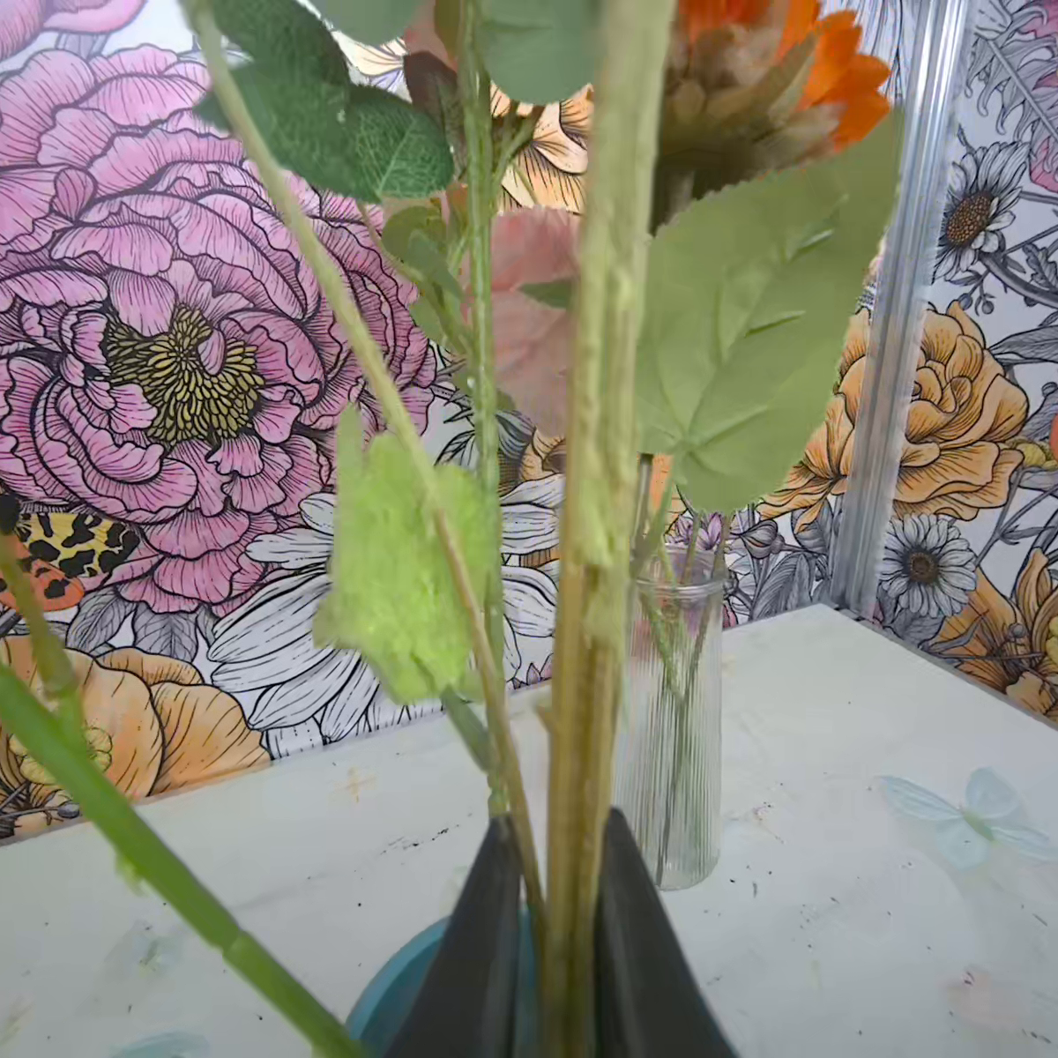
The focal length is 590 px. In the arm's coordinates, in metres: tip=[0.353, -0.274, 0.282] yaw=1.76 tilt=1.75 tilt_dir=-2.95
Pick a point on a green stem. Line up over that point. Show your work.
Green stem: at (582, 640)
Spot straight below the gripper: below the image
Offset right in the image ≈ 0.003 m
Offset up in the image ≈ -0.013 m, after correcting for the viewing angle (in raw pixels, the point is above the landing spot)
Image right, in the arm's axes = (cos(yaw), sin(yaw)) = (cos(1.76), sin(1.76)) = (-0.188, 0.982)
Image up, in the arm's axes = (-sin(yaw), cos(yaw)) = (-0.982, -0.188)
Move = offset right × image right + offset up × image up = 0.003 × (-0.188, 0.982) + (-0.013) × (-0.982, -0.188) = (0.012, 0.005) m
Goal = tip + move = (0.353, -0.274) + (0.012, 0.005) = (0.365, -0.269) m
Distance to move = √(0.012² + 0.005²) = 0.013 m
Already lined up (within 0.02 m)? 0.013 < 0.02, so yes
